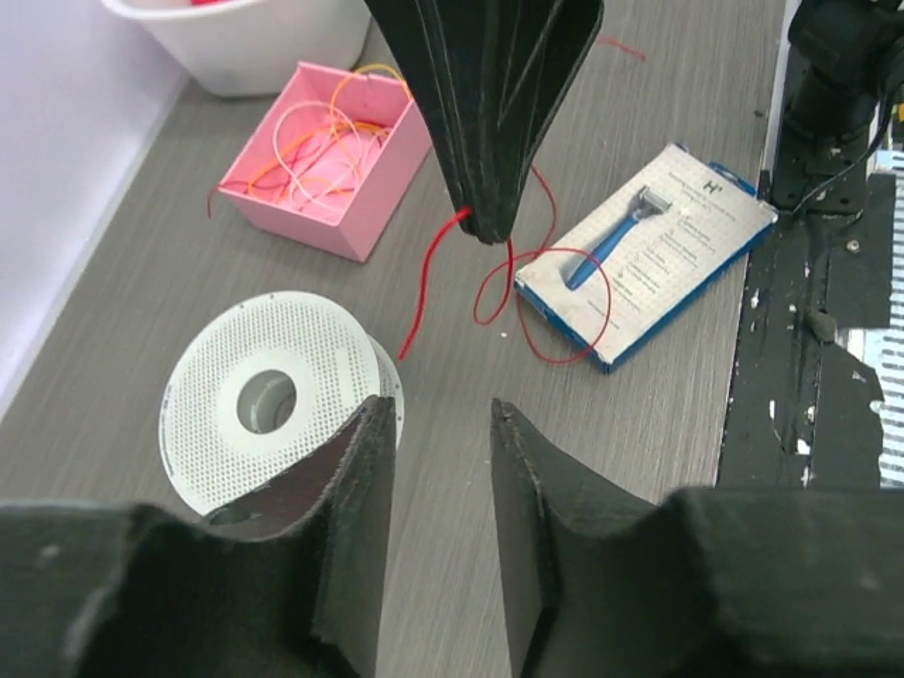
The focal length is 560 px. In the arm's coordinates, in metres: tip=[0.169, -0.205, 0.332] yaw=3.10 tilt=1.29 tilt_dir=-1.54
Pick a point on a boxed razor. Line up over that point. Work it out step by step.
Boxed razor: at (664, 236)
Where the gripper would land: (542, 521)
Error right in the picture ≈ 0.120 m
Error up in the picture ≈ 0.222 m
Picture right, in the arm's axes = (cos(yaw), sin(yaw)) = (cos(3.10), sin(3.10)) = (-0.999, 0.042)
Picture up, in the arm's axes = (-sin(yaw), cos(yaw)) = (-0.042, -0.999)
Move = error right × picture right + error up × picture up = 0.120 × (-0.999, 0.042) + 0.222 × (-0.042, -0.999) = (-0.129, -0.217) m
Goal = tip + move = (0.169, -0.205) + (-0.129, -0.217) = (0.040, -0.422) m
Length of the move = √((-0.129)² + (-0.217)²) = 0.252 m
Lined up to begin with (within 0.02 m)? 0.252 ≥ 0.02, so no
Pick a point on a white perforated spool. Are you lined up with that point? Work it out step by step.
White perforated spool: at (297, 335)
Where the gripper would land: (542, 521)
Error right in the picture ≈ -0.190 m
Error up in the picture ≈ 0.149 m
Picture right, in the arm's axes = (cos(yaw), sin(yaw)) = (cos(3.10), sin(3.10)) = (-0.999, 0.042)
Picture up, in the arm's axes = (-sin(yaw), cos(yaw)) = (-0.042, -0.999)
Move = error right × picture right + error up × picture up = -0.190 × (-0.999, 0.042) + 0.149 × (-0.042, -0.999) = (0.184, -0.157) m
Goal = tip + move = (0.169, -0.205) + (0.184, -0.157) = (0.353, -0.362) m
Length of the move = √(0.184² + (-0.157)²) = 0.242 m
Lined up (within 0.02 m)? 0.242 ≥ 0.02, so no
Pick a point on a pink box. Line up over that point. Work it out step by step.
Pink box: at (343, 225)
Where the gripper would land: (542, 521)
Error right in the picture ≈ -0.156 m
Error up in the picture ≈ 0.254 m
Picture right, in the arm's axes = (cos(yaw), sin(yaw)) = (cos(3.10), sin(3.10)) = (-0.999, 0.042)
Picture up, in the arm's axes = (-sin(yaw), cos(yaw)) = (-0.042, -0.999)
Move = error right × picture right + error up × picture up = -0.156 × (-0.999, 0.042) + 0.254 × (-0.042, -0.999) = (0.145, -0.260) m
Goal = tip + move = (0.169, -0.205) + (0.145, -0.260) = (0.314, -0.465) m
Length of the move = √(0.145² + (-0.260)²) = 0.298 m
Lined up to begin with (within 0.02 m)? 0.298 ≥ 0.02, so no
